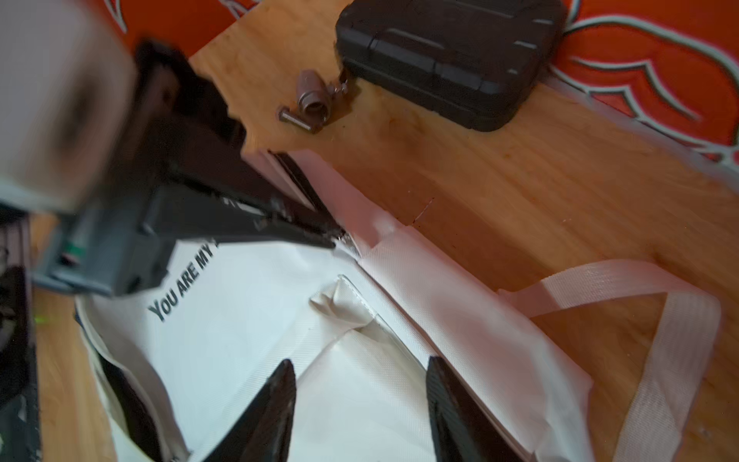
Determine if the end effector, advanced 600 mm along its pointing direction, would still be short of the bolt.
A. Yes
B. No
B
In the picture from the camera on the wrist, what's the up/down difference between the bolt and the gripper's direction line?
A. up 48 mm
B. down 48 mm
A
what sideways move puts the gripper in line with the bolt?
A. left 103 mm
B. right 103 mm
A
